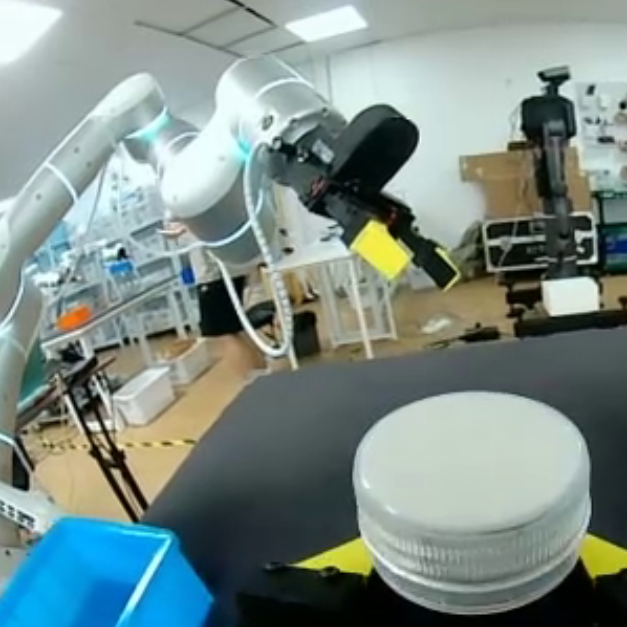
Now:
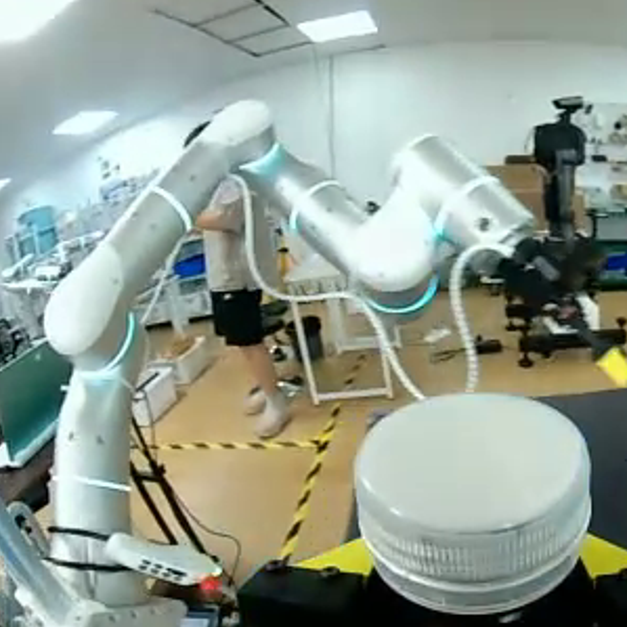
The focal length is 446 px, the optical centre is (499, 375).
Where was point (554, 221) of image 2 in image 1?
[547, 198]
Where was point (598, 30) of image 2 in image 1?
[593, 9]
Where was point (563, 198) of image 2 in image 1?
[552, 171]
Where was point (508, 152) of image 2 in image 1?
[510, 138]
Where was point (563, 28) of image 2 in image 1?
[556, 9]
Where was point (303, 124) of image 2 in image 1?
hidden
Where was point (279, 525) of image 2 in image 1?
hidden
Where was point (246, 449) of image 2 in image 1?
hidden
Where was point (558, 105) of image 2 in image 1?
[543, 78]
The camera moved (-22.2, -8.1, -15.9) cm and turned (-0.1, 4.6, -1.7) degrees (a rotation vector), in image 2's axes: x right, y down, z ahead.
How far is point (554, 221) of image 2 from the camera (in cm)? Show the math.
In image 1: (547, 198)
Lens distortion: too large to triangulate
Depth by eye ≈ 251.0 cm
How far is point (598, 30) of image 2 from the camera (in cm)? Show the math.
In image 1: (593, 9)
Lens distortion: too large to triangulate
Depth by eye ≈ 319.1 cm
